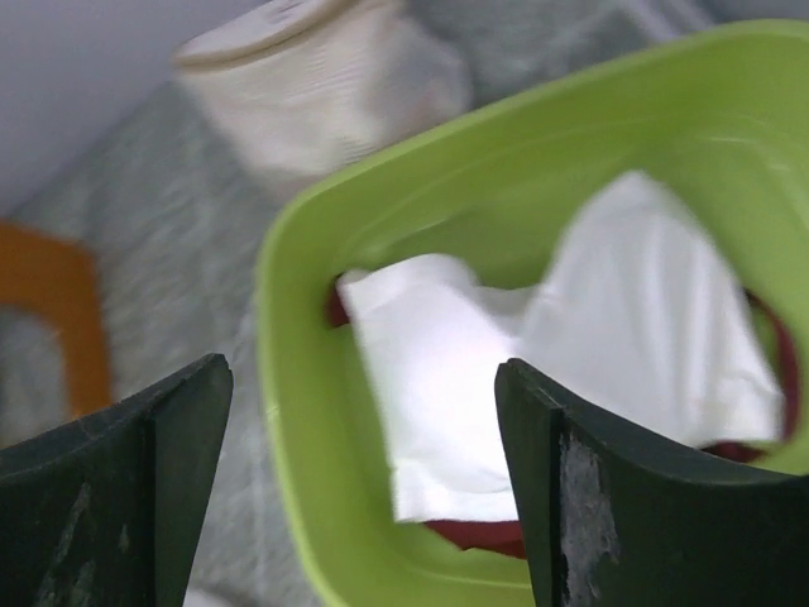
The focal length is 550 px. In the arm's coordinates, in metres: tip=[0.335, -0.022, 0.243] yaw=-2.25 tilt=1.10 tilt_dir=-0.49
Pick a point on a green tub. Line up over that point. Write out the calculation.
Green tub: pixel (755, 113)
Spot straight below the gripper: (479, 389)
Gap right in the picture ≈ 0.156 m
Gap up in the picture ≈ 0.158 m
Picture right, in the arm's axes = (cos(yaw), sin(yaw)) = (cos(-2.25), sin(-2.25)) = (-0.628, -0.778)
Picture up, in the arm's axes = (-sin(yaw), cos(yaw)) = (0.778, -0.628)
Move = gap right × picture right + gap up × picture up = 0.156 × (-0.628, -0.778) + 0.158 × (0.778, -0.628) = (0.025, -0.221) m
New position = tip + move = (0.335, -0.022) + (0.025, -0.221) = (0.360, -0.243) m
Length of the move = √(0.025² + (-0.221)²) = 0.222 m
Already lined up (within 0.02 m)? 0.222 ≥ 0.02, so no
